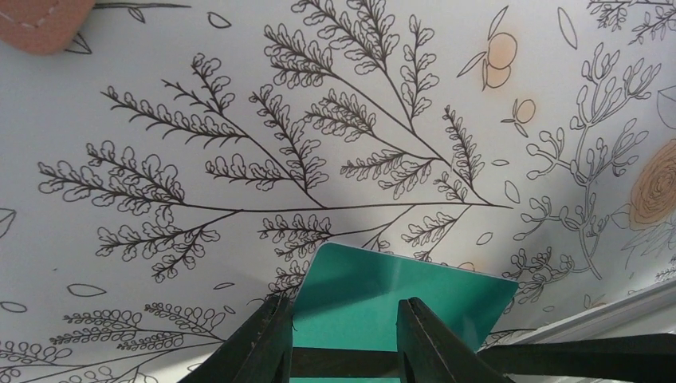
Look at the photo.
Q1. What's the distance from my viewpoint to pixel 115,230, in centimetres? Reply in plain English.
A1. The range from the camera to pixel 115,230 is 7.3 centimetres.

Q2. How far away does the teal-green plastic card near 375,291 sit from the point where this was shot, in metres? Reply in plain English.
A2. The teal-green plastic card near 375,291 appears at a camera distance of 0.105 metres.

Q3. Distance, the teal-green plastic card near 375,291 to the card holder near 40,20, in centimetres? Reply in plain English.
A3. In the real scene, the teal-green plastic card near 375,291 and the card holder near 40,20 are separated by 9.6 centimetres, point to point.

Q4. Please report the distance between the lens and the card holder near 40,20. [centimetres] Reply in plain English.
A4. Along the camera's viewing axis, the card holder near 40,20 is 5.3 centimetres out.

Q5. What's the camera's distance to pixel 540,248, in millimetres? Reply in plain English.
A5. The z-distance from the camera to pixel 540,248 is 126 millimetres.

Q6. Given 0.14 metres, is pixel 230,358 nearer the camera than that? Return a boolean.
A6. True

